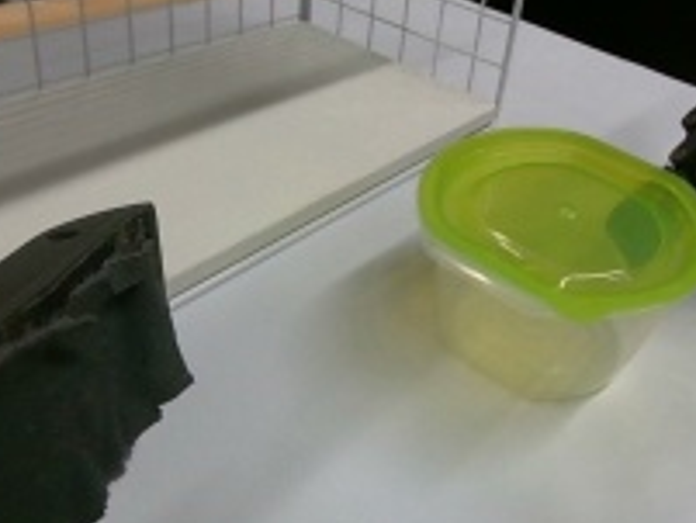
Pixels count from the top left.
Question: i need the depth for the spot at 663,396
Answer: 27.1 centimetres

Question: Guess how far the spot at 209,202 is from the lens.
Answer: 32.3 centimetres

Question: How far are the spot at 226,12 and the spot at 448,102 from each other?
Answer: 18.5 centimetres

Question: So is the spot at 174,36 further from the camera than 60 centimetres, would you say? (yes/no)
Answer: No

